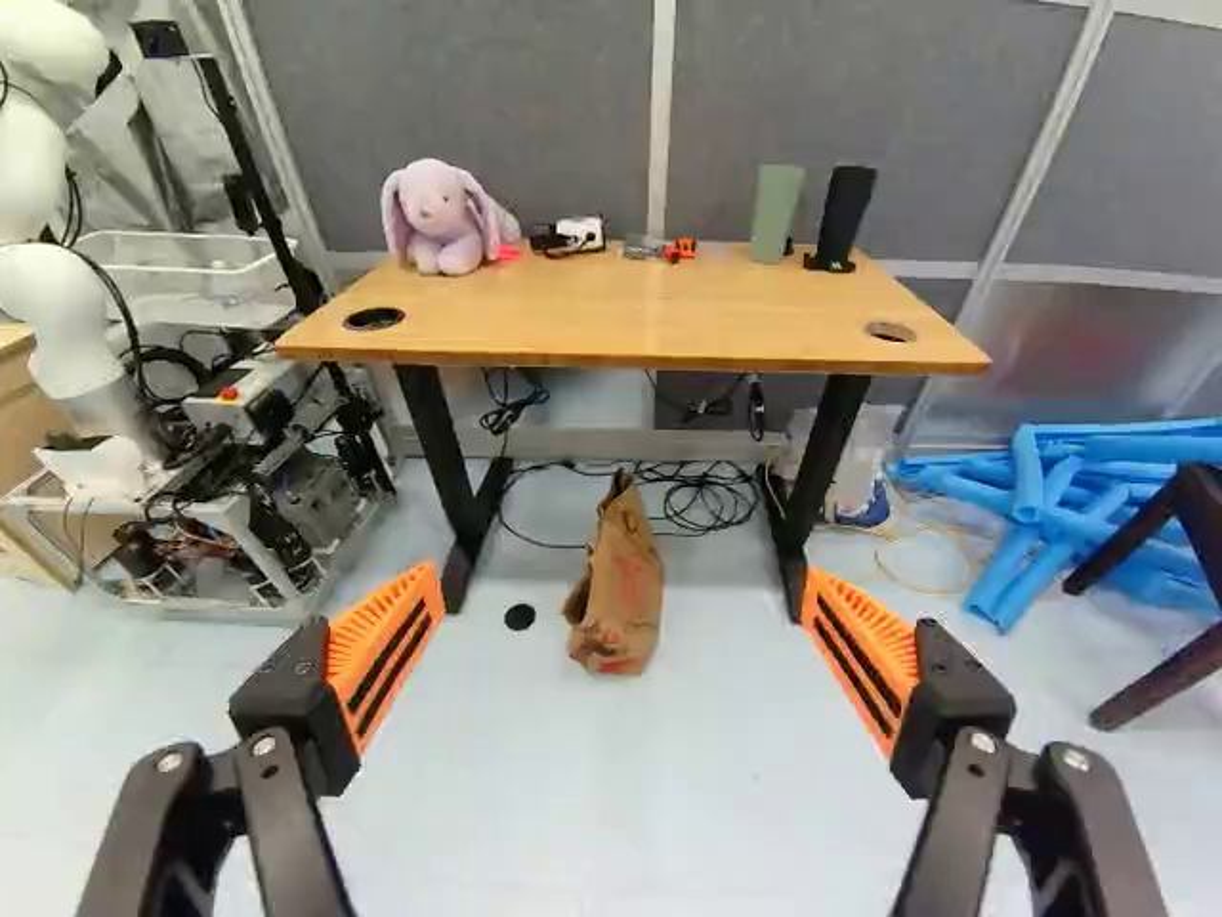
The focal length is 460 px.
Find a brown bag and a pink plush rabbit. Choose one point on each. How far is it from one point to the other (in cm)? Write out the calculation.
Brown bag: pixel (613, 610), depth ≈ 88.0 cm
Pink plush rabbit: pixel (443, 220), depth ≈ 84.4 cm
Offset across the image ≈ 80.0 cm
Depth offset = 88.0 - 84.4 = 3.6 cm
Total distance = √(offset across the image² + depth offset²) = √(80.0² + 3.6²) = 80.1 cm
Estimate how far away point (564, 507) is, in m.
1.427
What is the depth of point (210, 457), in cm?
88.7
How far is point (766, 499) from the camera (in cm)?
141.7
